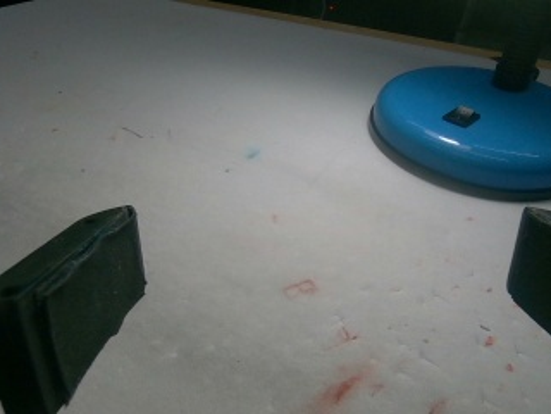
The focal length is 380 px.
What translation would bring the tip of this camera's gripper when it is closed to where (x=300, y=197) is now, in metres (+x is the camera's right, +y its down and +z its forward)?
(-0.001, -0.012, 0.092)

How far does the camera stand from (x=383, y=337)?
0.141 meters

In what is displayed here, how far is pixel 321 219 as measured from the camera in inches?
7.49

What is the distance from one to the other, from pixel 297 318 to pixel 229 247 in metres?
0.048

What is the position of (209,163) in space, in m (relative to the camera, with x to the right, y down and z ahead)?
(-0.040, -0.027, 0.230)

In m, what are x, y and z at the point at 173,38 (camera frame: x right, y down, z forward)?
(-0.109, -0.181, 0.406)

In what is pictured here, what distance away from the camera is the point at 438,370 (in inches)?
5.13

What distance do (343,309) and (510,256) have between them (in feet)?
0.288

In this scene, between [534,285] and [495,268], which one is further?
[495,268]

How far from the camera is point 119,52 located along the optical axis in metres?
0.374

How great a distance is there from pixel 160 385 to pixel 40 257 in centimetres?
8.3

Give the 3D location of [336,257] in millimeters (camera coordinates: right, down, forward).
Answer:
(28, 23, 171)

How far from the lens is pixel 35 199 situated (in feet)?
0.669

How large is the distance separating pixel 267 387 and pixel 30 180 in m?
0.180

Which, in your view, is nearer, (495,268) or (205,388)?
(205,388)

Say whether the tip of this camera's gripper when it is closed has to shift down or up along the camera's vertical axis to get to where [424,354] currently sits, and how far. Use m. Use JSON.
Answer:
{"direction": "down", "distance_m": 0.048}

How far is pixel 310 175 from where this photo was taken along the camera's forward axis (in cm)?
21.9

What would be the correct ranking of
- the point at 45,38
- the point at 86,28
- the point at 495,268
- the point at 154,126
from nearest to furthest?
the point at 495,268 < the point at 154,126 < the point at 45,38 < the point at 86,28

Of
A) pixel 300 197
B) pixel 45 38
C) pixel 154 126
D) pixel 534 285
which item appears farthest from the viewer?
pixel 45 38

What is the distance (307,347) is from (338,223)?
7.0 centimetres

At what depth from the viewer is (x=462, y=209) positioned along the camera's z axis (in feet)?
0.642

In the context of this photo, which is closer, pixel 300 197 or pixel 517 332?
pixel 517 332

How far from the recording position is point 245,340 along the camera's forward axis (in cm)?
14.1

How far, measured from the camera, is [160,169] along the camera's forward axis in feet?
0.734

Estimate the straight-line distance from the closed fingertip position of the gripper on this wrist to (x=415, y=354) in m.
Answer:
0.065

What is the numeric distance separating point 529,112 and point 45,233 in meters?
0.283

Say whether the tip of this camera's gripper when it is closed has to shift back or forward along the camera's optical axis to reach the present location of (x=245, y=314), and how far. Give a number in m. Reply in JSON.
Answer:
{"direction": "forward", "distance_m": 0.037}
